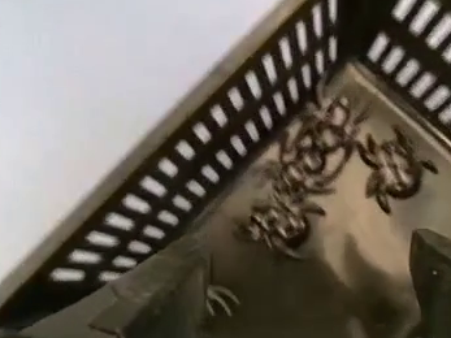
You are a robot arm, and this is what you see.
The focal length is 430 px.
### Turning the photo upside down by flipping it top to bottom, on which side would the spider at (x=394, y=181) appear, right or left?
right

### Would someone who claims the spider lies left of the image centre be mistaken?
yes

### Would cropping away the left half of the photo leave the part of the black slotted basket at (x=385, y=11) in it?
yes

